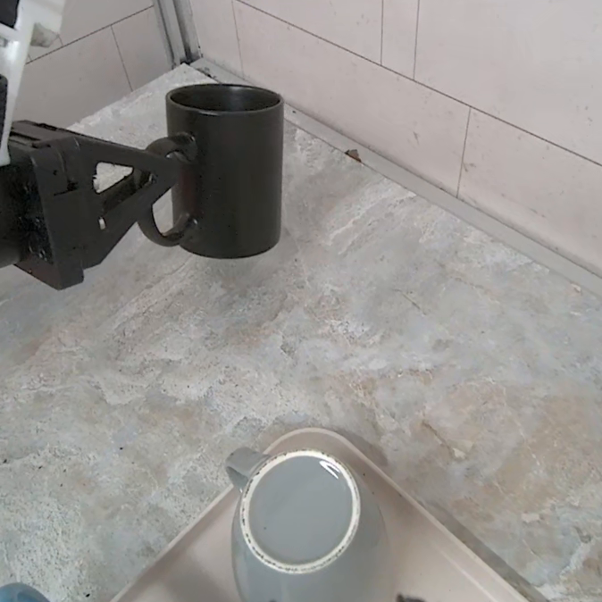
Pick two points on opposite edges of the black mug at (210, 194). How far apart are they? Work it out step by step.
Actual span ≈ 11.6 cm
Opposite edges: (208, 256), (214, 83)
Span in the image = √((214 - 208)² + (256 - 83)²) = 173 px
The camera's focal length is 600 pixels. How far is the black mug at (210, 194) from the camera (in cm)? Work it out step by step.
Distance from the camera = focal length · actual span / span in the image = 600 · 11.6 / 173 = 40.2 cm
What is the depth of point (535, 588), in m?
0.333
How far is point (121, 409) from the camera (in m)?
0.418
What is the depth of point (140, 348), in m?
0.449
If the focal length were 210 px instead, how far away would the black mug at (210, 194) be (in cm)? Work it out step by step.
Distance from the camera = focal length · actual span / span in the image = 210 · 11.6 / 173 = 14.1 cm
